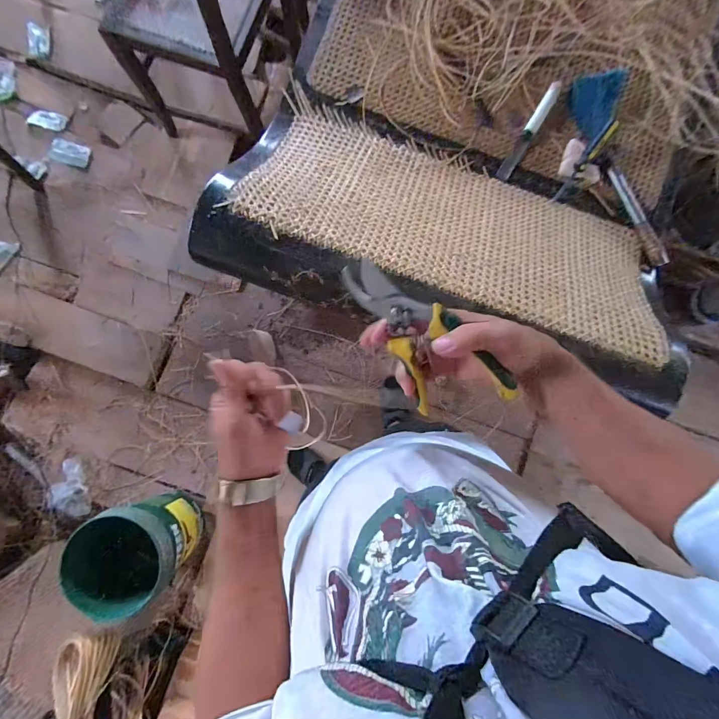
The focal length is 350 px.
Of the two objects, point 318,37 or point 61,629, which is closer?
point 318,37

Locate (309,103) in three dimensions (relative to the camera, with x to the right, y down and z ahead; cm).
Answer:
(-9.4, -47.1, 65.9)

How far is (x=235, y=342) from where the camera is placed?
1344 mm

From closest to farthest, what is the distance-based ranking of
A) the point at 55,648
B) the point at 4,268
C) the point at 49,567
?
the point at 55,648 < the point at 49,567 < the point at 4,268

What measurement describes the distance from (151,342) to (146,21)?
3.210 feet

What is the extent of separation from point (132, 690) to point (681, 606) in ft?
4.797

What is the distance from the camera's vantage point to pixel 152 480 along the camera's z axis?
1.307 meters

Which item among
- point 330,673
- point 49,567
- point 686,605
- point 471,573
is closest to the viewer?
point 686,605

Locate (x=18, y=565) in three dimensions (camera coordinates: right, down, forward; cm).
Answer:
(-116.6, 70.4, 117.4)

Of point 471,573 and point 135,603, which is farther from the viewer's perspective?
point 135,603

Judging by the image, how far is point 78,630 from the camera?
1027mm

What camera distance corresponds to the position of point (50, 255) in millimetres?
1380

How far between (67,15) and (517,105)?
199.9 cm

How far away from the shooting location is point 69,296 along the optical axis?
1346mm

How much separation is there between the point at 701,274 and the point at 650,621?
1690 millimetres

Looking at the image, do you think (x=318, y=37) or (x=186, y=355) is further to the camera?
(x=186, y=355)

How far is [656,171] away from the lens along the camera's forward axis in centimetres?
66.8

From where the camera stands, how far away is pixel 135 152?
1.431m

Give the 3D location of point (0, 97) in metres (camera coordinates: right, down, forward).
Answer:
(-1.482, -1.079, 1.457)

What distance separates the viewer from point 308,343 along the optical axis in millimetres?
1396

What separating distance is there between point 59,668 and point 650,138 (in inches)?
74.69

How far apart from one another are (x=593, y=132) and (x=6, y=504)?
6.780 ft

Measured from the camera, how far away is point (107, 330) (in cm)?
132.3
